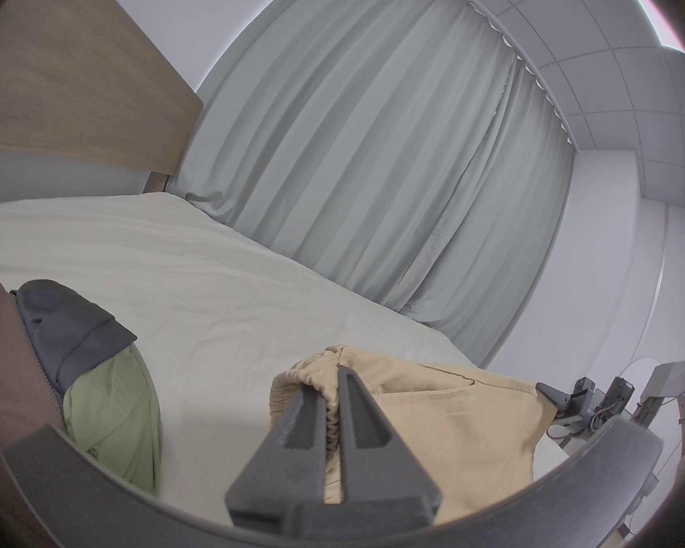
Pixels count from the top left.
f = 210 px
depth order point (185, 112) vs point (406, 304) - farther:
point (406, 304)
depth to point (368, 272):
123 centimeters
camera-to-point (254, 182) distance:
90 centimeters
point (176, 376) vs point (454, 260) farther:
point (454, 260)
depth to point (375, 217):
110 centimeters
